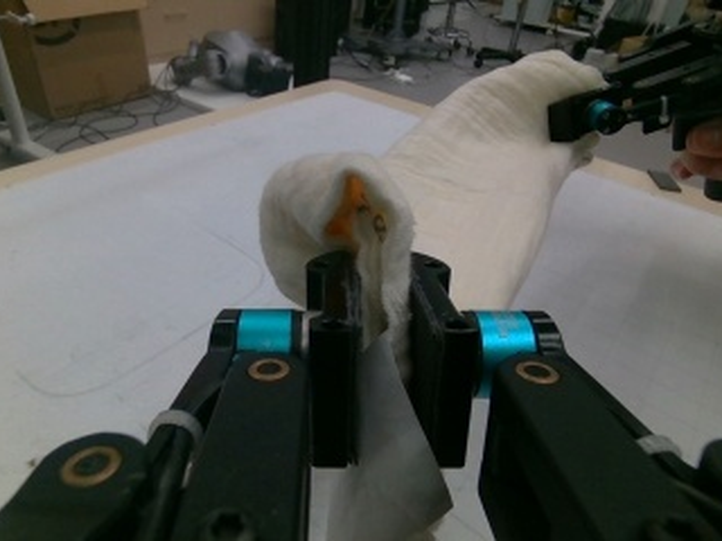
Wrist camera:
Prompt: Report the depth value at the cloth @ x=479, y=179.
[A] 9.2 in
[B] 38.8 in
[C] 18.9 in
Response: [A]

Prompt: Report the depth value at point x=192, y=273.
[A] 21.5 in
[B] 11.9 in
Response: [B]

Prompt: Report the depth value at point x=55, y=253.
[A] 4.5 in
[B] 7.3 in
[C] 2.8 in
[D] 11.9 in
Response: [D]

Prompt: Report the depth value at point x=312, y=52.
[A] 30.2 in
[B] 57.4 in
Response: [B]

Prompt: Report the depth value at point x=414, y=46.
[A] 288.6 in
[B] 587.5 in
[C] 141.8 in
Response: [C]

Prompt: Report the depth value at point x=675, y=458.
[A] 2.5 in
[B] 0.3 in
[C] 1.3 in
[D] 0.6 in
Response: [A]

